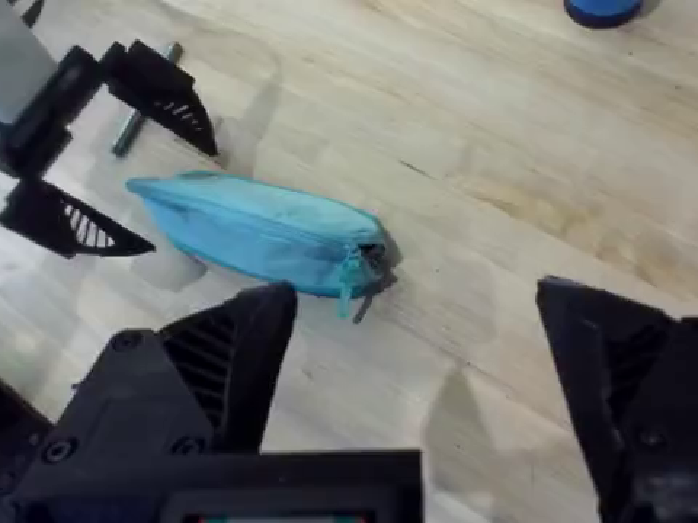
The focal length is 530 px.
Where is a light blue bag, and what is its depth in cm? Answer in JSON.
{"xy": [279, 233], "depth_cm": 41.1}
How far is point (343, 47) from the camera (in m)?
0.558
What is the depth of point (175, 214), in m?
0.469
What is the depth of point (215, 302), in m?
0.500
